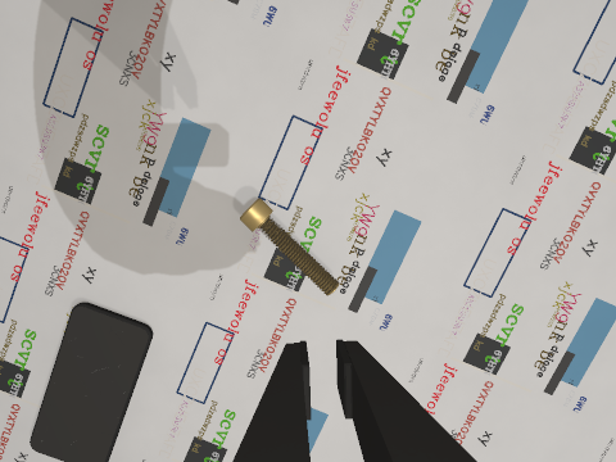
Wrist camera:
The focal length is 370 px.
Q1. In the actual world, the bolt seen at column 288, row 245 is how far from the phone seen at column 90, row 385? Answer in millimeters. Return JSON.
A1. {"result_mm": 219}

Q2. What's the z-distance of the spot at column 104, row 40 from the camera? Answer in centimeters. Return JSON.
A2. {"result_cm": 28.9}

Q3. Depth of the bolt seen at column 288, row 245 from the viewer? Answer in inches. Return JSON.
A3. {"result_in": 11.9}

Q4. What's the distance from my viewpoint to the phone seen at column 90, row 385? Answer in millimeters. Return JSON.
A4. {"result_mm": 317}

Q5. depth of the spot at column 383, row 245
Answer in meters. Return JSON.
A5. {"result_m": 0.324}

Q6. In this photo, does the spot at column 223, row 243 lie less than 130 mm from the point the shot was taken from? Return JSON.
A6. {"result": false}

